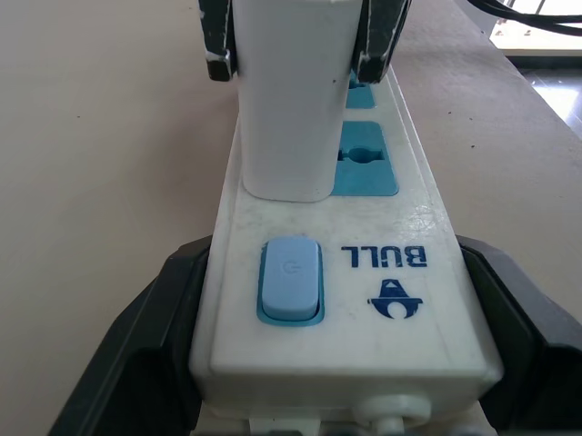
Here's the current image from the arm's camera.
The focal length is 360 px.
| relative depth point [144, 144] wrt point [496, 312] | 3 inches |
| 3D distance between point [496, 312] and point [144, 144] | 6 inches |
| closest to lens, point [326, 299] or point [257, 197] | point [326, 299] |
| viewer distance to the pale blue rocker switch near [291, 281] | 3 inches |
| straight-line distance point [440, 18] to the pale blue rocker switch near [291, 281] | 10 inches |
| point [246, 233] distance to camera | 3 inches |
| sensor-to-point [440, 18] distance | 10 inches |
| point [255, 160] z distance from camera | 3 inches |
